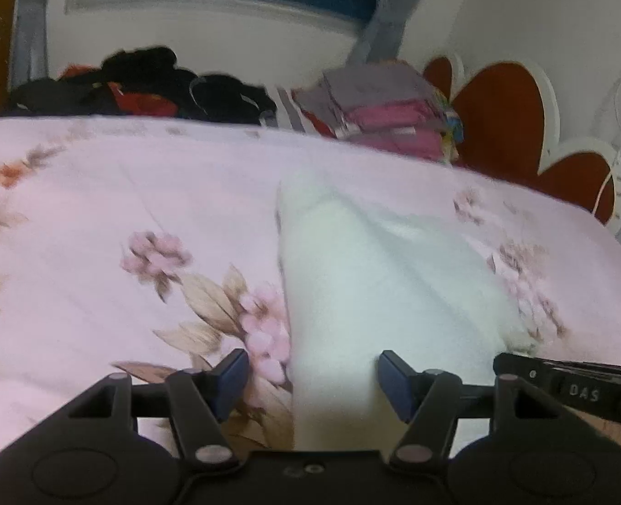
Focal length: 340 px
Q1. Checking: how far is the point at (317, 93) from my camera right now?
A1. I'd estimate 155.1 centimetres.

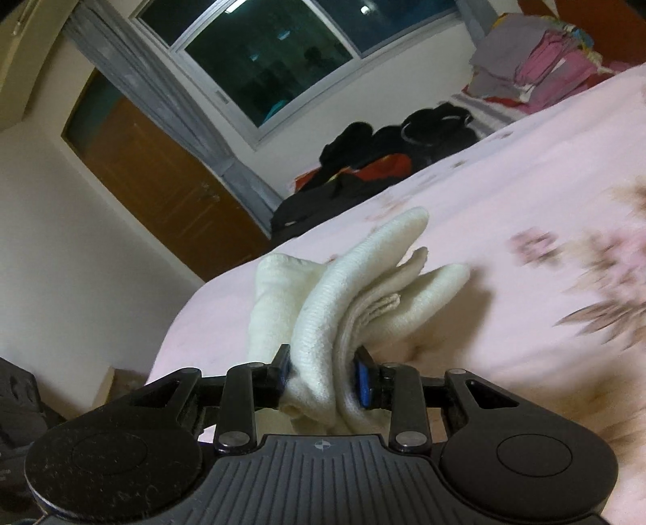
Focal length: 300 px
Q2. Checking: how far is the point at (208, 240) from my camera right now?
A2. I'd estimate 232.3 centimetres.

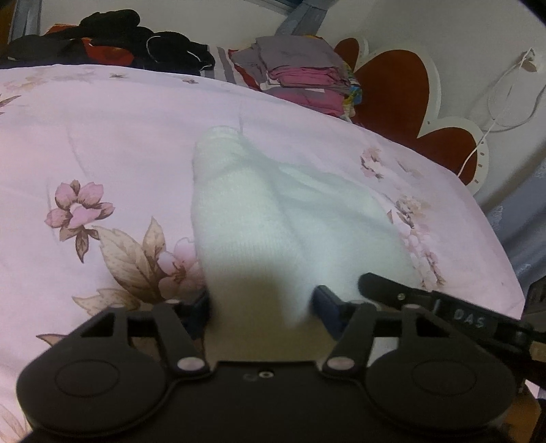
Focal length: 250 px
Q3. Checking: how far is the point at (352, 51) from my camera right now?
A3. I'd estimate 134.6 centimetres.

